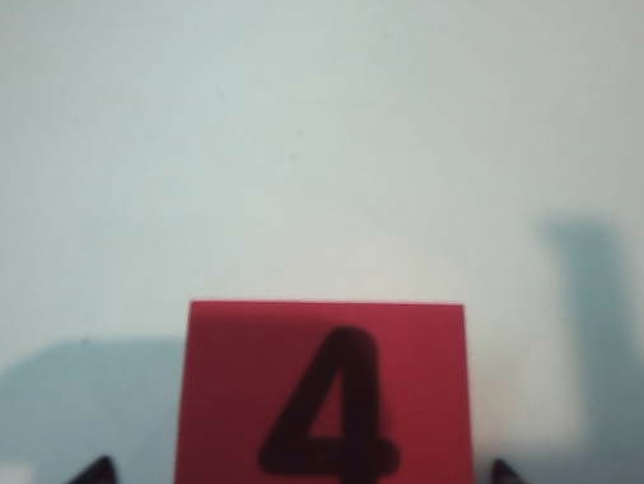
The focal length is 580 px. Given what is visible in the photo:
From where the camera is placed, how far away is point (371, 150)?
16.5 centimetres

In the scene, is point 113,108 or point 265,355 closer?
point 265,355

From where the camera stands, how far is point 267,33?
17.6cm

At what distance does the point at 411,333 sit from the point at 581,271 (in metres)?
0.08

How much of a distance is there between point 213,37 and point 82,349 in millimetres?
96

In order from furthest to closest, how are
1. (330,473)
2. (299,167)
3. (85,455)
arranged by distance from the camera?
(299,167) > (85,455) > (330,473)

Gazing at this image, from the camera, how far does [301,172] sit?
0.16m

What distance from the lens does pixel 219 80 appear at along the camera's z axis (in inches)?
6.75

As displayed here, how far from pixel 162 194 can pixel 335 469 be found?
95 millimetres

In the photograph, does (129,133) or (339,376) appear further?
(129,133)

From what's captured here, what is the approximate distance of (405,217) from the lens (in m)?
0.16

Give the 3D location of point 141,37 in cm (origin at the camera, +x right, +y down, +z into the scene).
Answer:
(-5.3, -6.0, 17.5)

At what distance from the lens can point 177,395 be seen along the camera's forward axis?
0.478 feet

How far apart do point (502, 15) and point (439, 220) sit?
0.07 m

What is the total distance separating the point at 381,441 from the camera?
0.10 m

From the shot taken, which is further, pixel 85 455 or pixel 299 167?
pixel 299 167

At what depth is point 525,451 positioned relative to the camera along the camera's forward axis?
0.14 m

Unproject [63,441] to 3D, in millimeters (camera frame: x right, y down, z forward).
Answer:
(-62, 48, 143)

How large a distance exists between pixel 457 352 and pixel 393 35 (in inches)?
4.44

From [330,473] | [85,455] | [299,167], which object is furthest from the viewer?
[299,167]

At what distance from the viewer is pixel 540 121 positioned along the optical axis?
0.554ft

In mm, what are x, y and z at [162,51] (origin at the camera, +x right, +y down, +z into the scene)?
(-47, -56, 174)

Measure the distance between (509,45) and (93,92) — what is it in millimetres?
124
